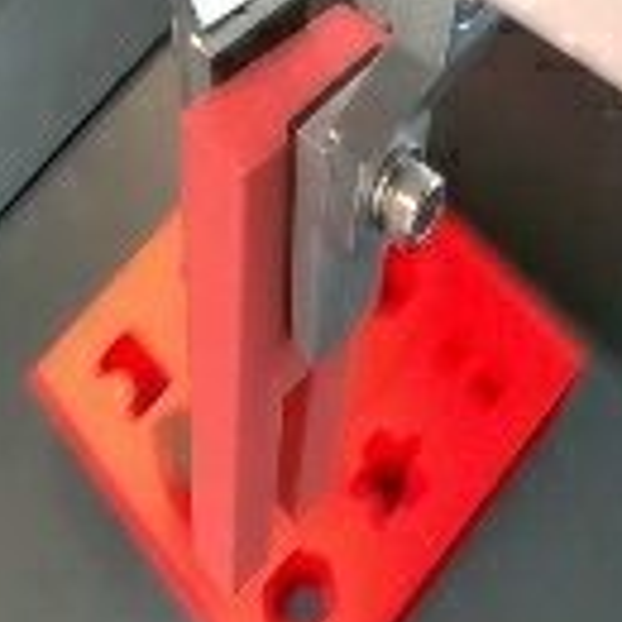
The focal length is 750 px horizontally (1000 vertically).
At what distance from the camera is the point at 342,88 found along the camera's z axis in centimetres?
11.9

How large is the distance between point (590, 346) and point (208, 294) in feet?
1.335

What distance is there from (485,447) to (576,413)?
0.297ft

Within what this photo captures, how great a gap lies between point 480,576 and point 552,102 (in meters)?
0.209

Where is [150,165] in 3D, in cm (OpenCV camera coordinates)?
(-11.9, -8.0, 55.8)

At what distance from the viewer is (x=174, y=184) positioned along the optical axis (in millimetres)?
551

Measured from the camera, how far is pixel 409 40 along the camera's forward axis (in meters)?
0.115

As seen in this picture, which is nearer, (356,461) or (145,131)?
(356,461)

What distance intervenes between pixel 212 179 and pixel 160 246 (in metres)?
0.361

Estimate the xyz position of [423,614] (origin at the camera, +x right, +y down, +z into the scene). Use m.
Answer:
(0.066, 0.134, 0.431)

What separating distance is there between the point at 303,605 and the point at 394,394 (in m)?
0.105

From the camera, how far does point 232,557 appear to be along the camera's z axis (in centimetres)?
17.0

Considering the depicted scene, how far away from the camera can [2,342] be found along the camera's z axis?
1.671 feet

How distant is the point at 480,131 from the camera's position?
19.13 inches

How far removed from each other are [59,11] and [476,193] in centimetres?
31.8

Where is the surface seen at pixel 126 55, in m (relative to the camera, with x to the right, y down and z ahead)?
(-0.143, -0.148, 0.585)

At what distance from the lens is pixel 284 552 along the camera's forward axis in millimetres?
396

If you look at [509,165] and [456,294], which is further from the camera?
[509,165]

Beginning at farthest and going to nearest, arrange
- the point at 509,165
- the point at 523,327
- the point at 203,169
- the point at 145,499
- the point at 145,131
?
the point at 145,131 → the point at 509,165 → the point at 523,327 → the point at 145,499 → the point at 203,169

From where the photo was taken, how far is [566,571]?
0.438 metres

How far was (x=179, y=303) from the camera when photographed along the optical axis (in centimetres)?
45.7

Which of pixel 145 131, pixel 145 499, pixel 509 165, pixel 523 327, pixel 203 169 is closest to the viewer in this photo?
pixel 203 169

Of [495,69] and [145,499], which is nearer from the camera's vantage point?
[145,499]
